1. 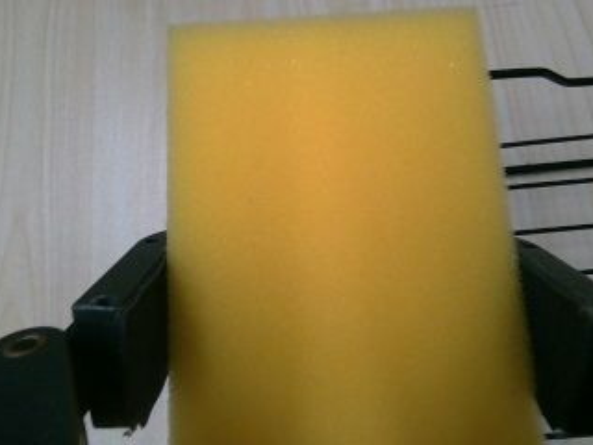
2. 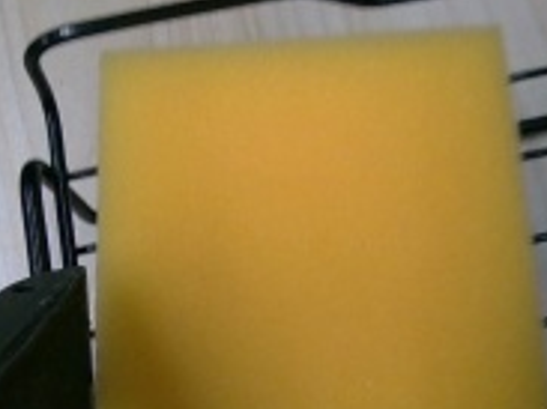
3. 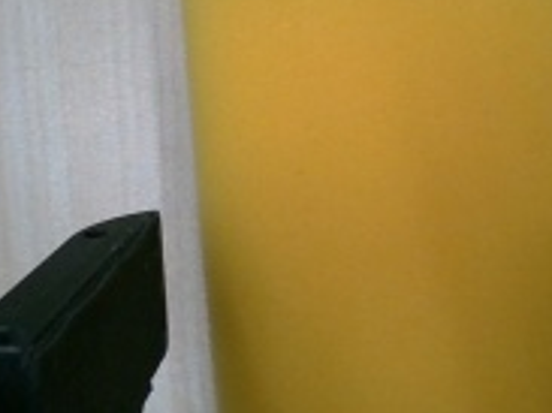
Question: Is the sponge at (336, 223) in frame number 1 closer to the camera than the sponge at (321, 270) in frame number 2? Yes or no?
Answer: yes

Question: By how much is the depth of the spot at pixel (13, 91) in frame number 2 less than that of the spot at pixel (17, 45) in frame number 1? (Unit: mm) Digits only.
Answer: 31

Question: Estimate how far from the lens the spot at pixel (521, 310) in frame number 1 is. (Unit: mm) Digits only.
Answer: 76

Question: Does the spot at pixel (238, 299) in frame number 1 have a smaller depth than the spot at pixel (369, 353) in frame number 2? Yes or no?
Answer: yes

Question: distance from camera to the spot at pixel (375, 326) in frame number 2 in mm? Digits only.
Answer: 103

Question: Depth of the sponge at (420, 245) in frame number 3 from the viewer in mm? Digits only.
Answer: 123

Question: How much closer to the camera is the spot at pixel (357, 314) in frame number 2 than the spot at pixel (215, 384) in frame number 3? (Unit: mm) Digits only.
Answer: 25

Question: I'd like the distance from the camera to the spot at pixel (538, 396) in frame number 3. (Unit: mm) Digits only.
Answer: 111

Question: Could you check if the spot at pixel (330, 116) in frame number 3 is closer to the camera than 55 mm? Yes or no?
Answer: no

